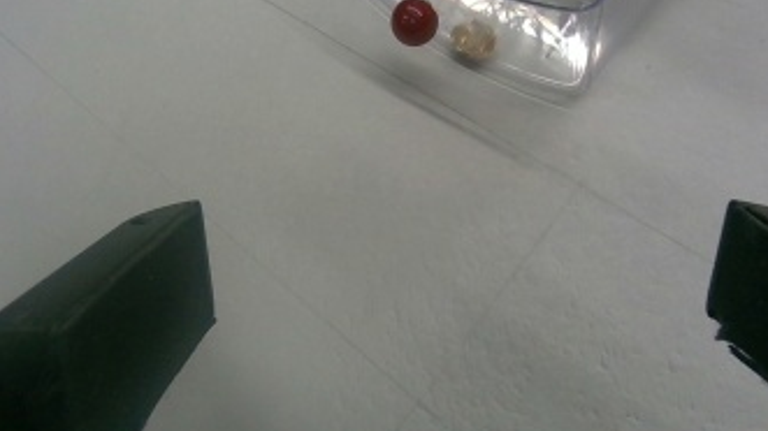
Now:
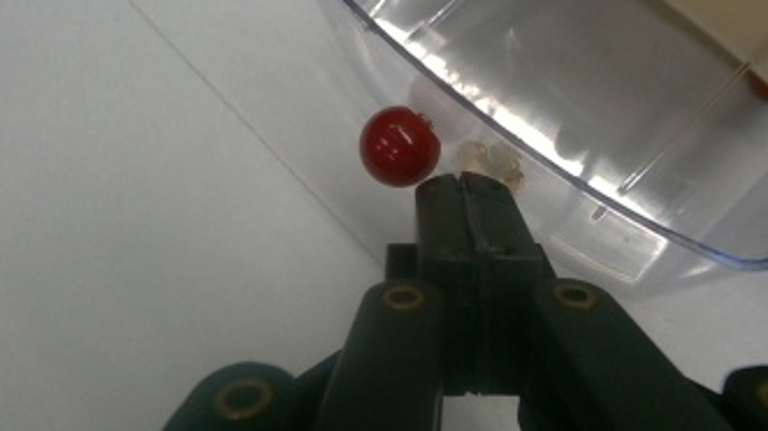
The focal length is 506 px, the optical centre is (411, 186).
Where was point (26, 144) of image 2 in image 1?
[152, 63]
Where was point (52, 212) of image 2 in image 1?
[181, 99]
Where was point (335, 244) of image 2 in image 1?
[388, 85]
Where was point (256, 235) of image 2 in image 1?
[331, 88]
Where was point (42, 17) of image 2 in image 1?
out of view
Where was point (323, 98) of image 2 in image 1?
[362, 2]
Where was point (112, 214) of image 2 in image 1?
[225, 94]
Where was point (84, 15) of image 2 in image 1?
out of view
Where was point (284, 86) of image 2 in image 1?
out of view
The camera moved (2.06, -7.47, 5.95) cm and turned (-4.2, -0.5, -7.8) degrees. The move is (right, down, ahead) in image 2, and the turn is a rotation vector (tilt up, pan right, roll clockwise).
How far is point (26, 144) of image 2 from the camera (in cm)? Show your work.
Match in image 1: (152, 63)
Lens distortion: small
With the camera's turn undone = (152, 63) rotated by (4.2, 0.5, 7.8) degrees = (174, -11)
Shift in y = -11 - 144 = -155 px
Pixels from centre = -11 - 186 = -197 px
Depth = (focal length × move down - pixels from centre × move ahead) / shift = (506 × (-7.47) - (-197) × 5.95) / (-155) = (-3779.82 - (-1172.15)) / (-155) = -2607.67 / (-155) = 16.8 cm
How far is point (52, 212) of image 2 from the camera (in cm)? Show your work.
Match in image 1: (181, 99)
Lens distortion: small
With the camera's turn undone = (181, 99) rotated by (4.2, 0.5, 7.8) degrees = (199, 30)
Shift in y = 30 - 212 = -182 px
Pixels from centre = 30 - 186 = -156 px
Depth = (focal length × move down - pixels from centre × move ahead) / shift = (506 × (-7.47) - (-156) × 5.95) / (-182) = (-3779.82 - (-928.2)) / (-182) = -2851.62 / (-182) = 15.7 cm
